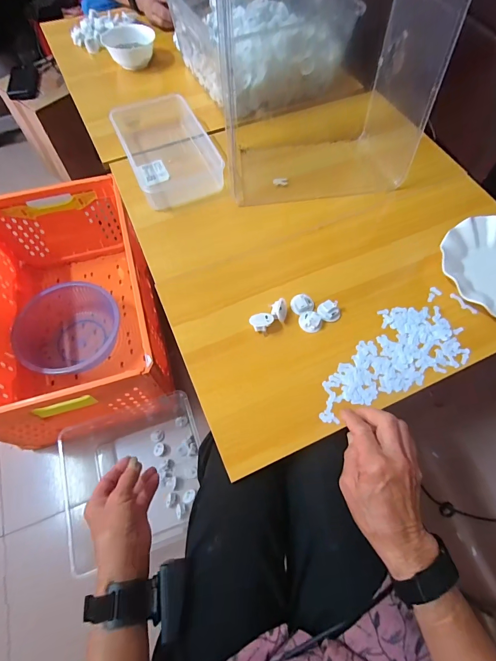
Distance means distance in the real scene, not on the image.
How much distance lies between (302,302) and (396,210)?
0.881ft

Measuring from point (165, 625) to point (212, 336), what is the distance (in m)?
0.328

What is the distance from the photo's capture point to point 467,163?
62.7cm

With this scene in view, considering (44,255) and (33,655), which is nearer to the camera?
(33,655)

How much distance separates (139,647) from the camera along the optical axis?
1.108 ft

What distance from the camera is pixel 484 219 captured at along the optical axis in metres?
0.538

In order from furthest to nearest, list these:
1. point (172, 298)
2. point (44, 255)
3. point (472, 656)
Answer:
point (44, 255) → point (172, 298) → point (472, 656)

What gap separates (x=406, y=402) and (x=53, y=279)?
1.180 m

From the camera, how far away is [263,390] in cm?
43.4

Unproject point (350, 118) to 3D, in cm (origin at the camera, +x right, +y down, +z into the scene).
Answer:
(22.0, -45.6, 71.6)

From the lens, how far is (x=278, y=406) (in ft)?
1.400

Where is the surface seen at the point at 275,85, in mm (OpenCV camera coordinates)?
(54, -475, 648)

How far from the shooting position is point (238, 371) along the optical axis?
1.446 ft

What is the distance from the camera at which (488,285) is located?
0.504m

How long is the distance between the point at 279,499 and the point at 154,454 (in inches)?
20.82

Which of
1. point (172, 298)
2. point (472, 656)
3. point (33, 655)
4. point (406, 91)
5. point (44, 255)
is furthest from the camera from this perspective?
point (44, 255)

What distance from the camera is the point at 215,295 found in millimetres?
505

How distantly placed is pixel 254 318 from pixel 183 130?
453mm

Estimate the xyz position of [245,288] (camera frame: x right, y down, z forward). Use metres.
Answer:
(-0.004, -0.065, 0.513)

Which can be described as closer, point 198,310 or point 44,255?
point 198,310

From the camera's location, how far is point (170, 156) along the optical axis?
630 millimetres

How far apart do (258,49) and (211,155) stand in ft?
0.698

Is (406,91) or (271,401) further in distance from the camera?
(406,91)
